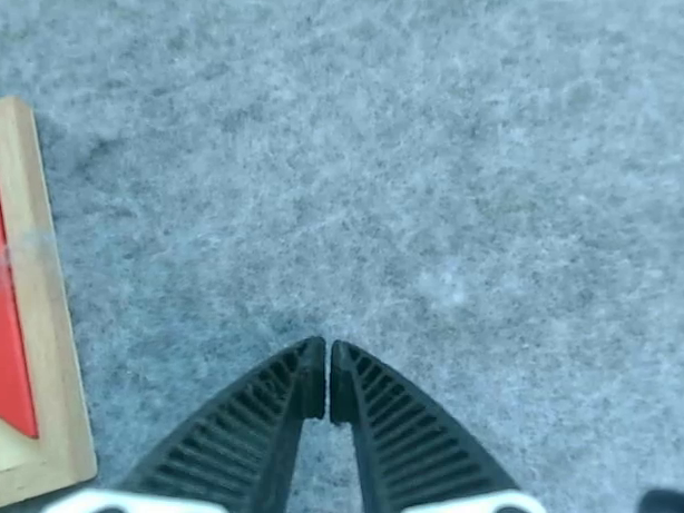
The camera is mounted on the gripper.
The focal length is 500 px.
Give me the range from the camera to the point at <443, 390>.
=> 13.3 cm
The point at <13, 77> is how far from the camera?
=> 17.5 cm
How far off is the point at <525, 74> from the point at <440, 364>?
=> 8.7 cm
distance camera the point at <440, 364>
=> 13.5 cm
